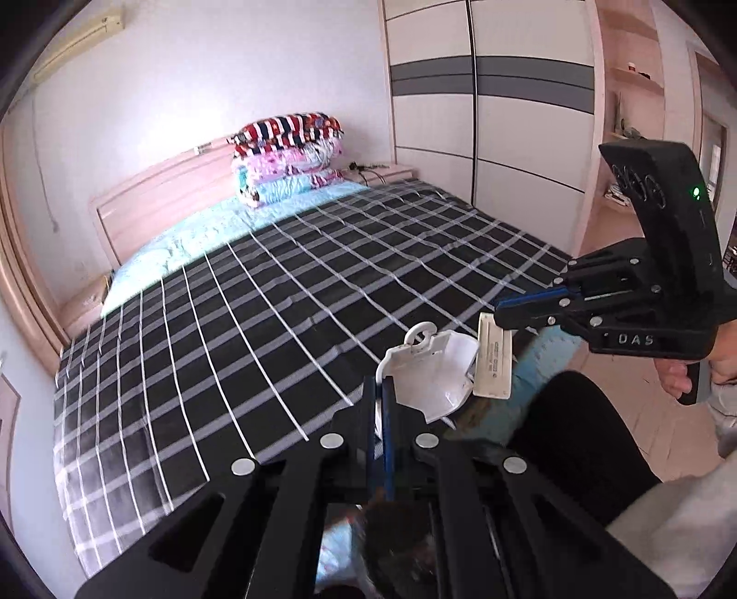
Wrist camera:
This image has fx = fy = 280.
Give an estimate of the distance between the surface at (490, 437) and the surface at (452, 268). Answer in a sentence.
A straight line from the surface at (490, 437) to the surface at (452, 268) would be 31.8 centimetres long.
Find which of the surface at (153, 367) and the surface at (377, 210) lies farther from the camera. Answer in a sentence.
Between the surface at (153, 367) and the surface at (377, 210), the object deeper in the scene is the surface at (377, 210).
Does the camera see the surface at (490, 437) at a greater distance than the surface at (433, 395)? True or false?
true
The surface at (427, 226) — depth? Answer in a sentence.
The range from the camera to the surface at (427, 226) is 45.6 centimetres.
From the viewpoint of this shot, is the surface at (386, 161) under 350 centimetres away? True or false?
true
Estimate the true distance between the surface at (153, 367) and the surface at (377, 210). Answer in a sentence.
Going straight from the surface at (153, 367) to the surface at (377, 210) covers 45.5 centimetres.
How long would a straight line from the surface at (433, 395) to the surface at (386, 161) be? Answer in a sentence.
The surface at (386, 161) lies at a distance from the surface at (433, 395) of about 251.5 centimetres.
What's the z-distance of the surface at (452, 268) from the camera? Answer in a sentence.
The distance between the lens and the surface at (452, 268) is 36.5 centimetres.
